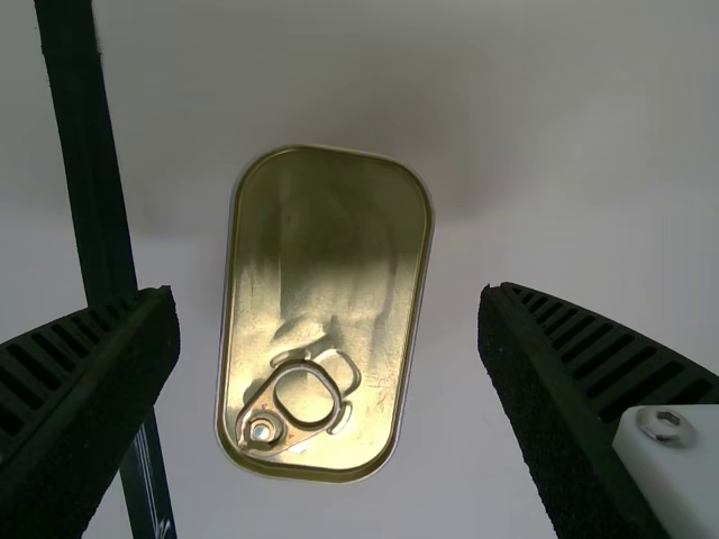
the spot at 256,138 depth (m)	0.163
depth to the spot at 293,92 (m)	0.161
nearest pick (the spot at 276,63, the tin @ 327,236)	tin @ 327,236
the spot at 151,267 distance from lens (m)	0.169
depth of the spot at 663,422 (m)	0.063
